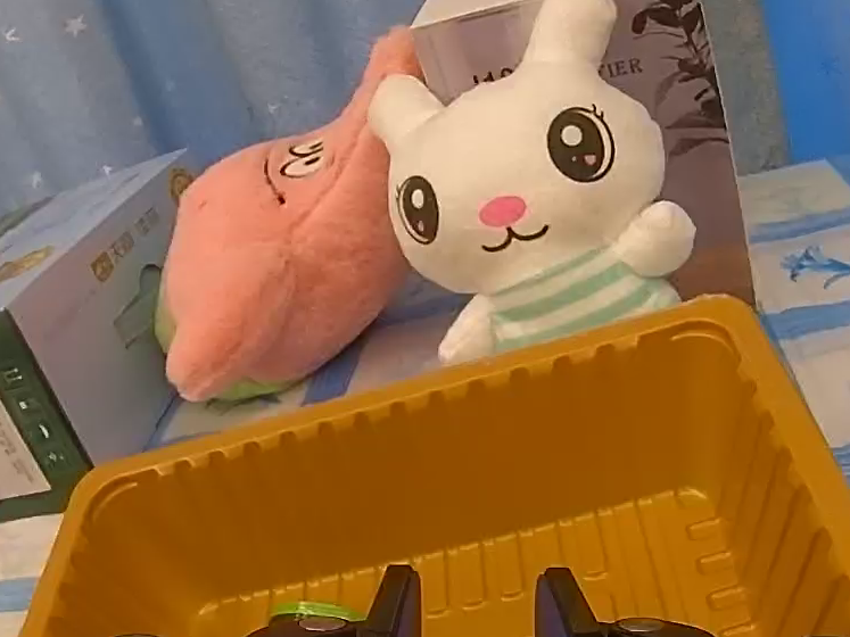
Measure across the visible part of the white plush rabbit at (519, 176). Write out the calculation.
Real size ≈ 11.9 cm
Endpoints: (393, 222), (658, 128)
Apparent size = sqrt((658 - 393)^2 + (222 - 128)^2) = 281 px
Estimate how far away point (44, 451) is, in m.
0.427
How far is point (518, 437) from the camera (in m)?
0.308
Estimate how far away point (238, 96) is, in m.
0.692
